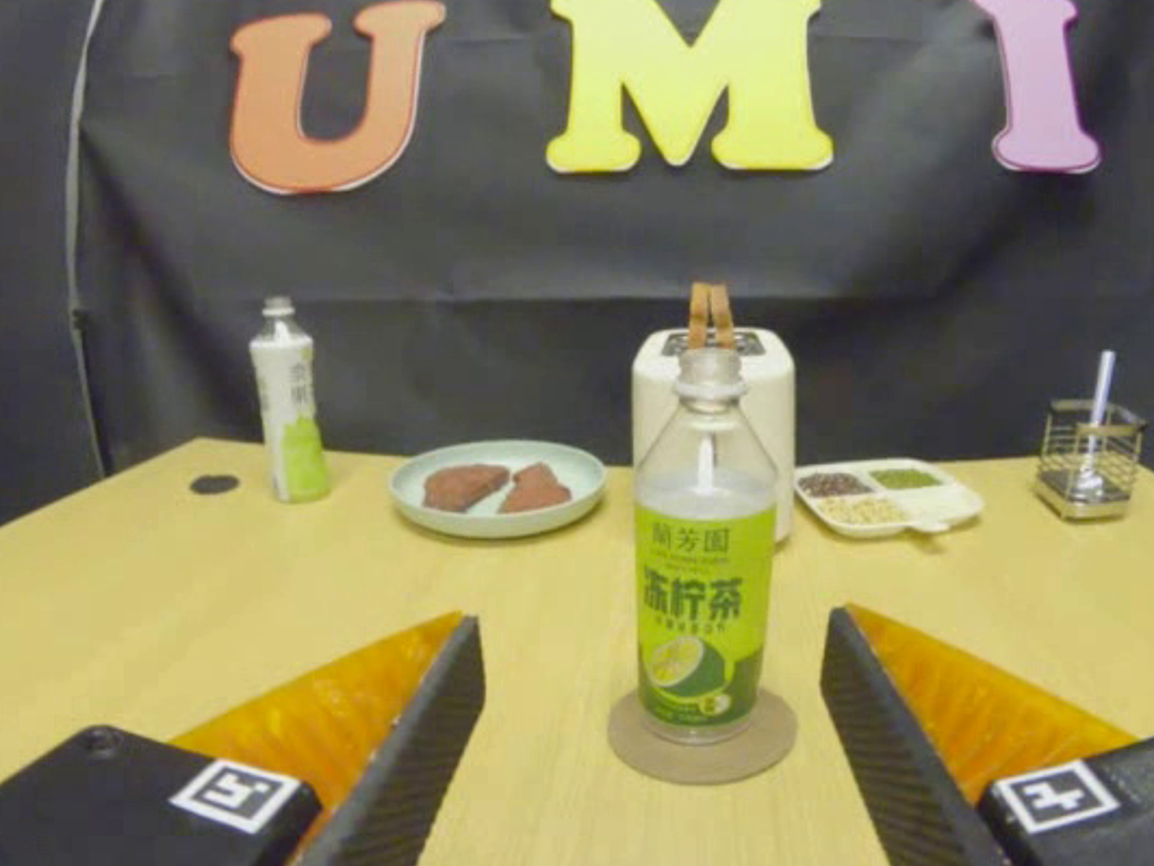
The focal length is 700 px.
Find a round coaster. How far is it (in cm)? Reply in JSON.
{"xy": [701, 743], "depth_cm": 28.9}
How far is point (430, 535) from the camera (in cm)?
54.2
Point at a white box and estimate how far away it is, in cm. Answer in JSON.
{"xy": [764, 396], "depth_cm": 50.3}
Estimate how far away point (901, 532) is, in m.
0.54
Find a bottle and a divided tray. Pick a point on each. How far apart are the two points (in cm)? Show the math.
Bottle: pixel (706, 554), depth ≈ 27.1 cm
Divided tray: pixel (890, 498), depth ≈ 58.7 cm
Difference in the image plane ≈ 19.4 cm
Depth difference = 58.7 − 27.1 = 31.6 cm
Distance = √(difference in the image plane² + depth difference²) = √(19.4² + 31.6²) = 37.1 cm
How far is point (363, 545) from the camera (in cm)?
51.1
